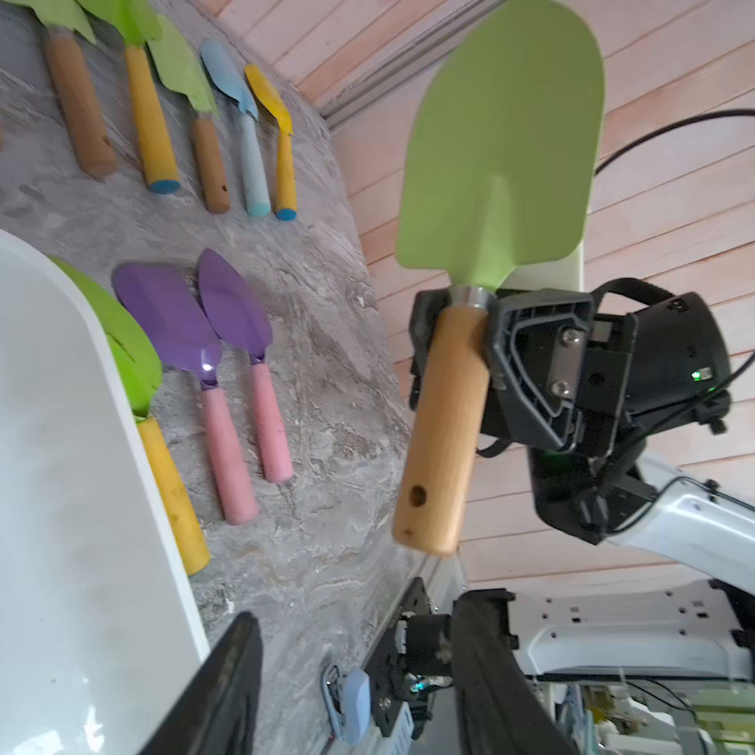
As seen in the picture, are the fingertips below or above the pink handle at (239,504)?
In the picture, the fingertips are below the pink handle at (239,504).
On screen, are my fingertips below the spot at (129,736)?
No.
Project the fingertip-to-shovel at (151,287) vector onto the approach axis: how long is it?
Roughly 24.3 centimeters ahead of the tips.
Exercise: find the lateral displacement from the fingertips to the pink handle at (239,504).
That's 9.0 centimeters to the left.
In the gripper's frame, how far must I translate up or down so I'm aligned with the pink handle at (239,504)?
Shift 13.5 centimeters down.
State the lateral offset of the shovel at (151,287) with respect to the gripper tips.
Estimate: 14.9 centimeters to the left.
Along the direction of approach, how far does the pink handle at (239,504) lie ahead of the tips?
It's 18.9 centimeters.
